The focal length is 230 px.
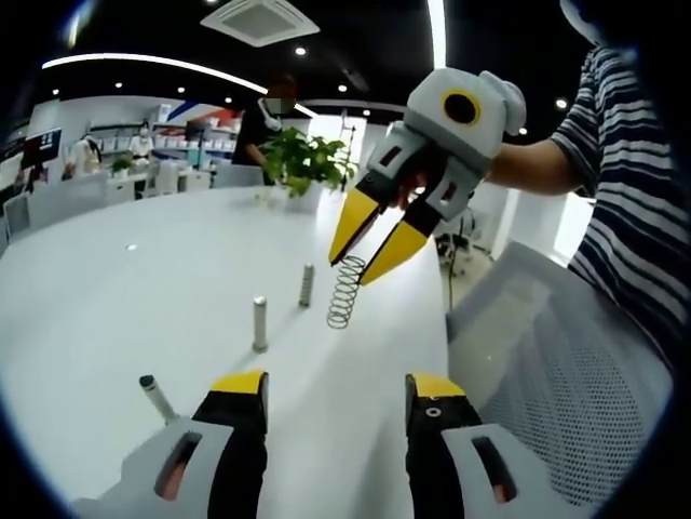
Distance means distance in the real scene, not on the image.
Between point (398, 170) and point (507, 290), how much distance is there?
24.7cm

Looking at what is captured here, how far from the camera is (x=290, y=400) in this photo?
0.531ft

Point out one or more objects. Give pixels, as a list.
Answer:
- mesh chair [561, 357]

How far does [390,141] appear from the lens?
0.156 m

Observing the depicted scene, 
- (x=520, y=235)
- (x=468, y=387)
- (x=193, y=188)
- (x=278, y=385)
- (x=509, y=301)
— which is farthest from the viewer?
(x=520, y=235)

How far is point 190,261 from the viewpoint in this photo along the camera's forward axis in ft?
1.094

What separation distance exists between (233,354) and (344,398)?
11.2 centimetres

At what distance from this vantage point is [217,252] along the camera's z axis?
388 millimetres

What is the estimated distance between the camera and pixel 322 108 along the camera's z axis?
4.367m

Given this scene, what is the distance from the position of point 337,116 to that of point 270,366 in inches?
219.44

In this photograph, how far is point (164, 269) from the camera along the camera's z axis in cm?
28.7

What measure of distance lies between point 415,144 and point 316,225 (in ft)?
1.841

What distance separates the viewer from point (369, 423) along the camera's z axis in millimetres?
154

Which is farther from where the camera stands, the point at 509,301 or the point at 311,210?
the point at 311,210

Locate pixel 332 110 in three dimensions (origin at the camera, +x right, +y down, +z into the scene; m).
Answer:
(-0.221, -3.577, 4.347)

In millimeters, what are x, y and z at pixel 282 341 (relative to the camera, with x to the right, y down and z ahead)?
(-62, 77, 226)

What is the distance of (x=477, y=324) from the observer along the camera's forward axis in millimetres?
288

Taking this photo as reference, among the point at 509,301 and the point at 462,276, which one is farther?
the point at 462,276
